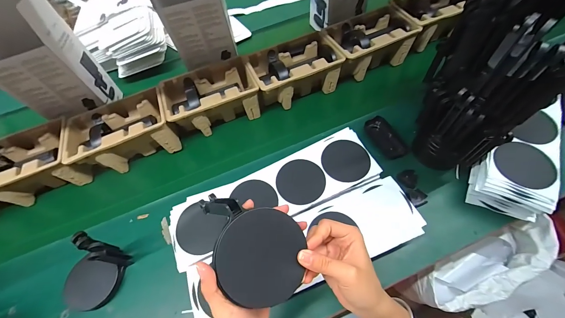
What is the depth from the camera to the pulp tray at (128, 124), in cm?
59.8
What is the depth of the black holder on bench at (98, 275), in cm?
43.5
